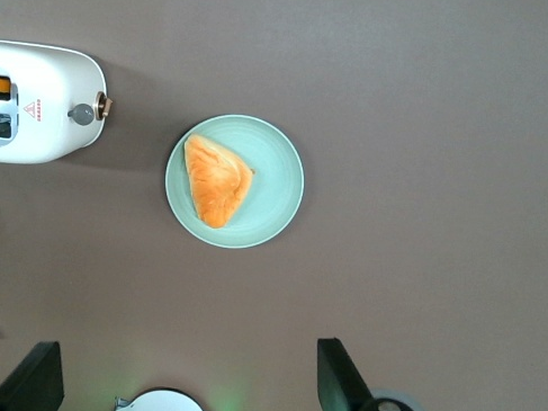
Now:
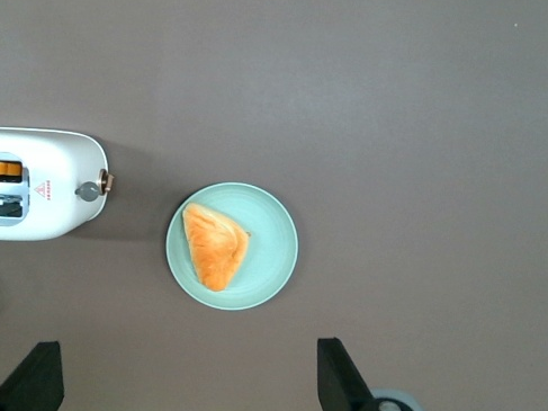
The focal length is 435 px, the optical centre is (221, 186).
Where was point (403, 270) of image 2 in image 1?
[411, 219]
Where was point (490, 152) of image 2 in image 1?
[522, 100]
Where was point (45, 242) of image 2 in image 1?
[37, 166]
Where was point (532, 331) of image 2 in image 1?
[535, 289]
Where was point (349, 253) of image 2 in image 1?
[356, 198]
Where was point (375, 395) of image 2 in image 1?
on the gripper
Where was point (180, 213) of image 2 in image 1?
[182, 144]
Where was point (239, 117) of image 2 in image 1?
[251, 43]
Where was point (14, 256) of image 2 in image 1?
[7, 179]
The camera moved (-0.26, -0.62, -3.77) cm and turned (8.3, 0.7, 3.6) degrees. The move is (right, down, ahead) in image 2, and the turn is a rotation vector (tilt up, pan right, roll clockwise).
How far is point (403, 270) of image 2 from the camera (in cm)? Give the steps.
Same point in image 1: (411, 219)
Lens distortion: small
With the camera's turn undone = (411, 219) rotated by (-8.3, -0.7, -3.6) degrees = (412, 271)
Disparity in x = 412 - 403 = 9 px, too small to triangulate
Depth: about 68.1 cm
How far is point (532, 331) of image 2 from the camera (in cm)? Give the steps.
Same point in image 1: (535, 289)
Lens distortion: small
With the camera's turn undone = (535, 289) rotated by (-8.3, -0.7, -3.6) degrees = (548, 336)
Disparity in x = 548 - 532 = 16 px
Pixels from centre = 548 - 221 = 327 px
Depth = (focal length * move right - pixels from centre * move ahead) / disparity = (435 * (-0.26) - 327 * (-3.77)) / 16 = (-113.1 - (-1232.79)) / 16 = 1119.69 / 16 = 70.0 cm
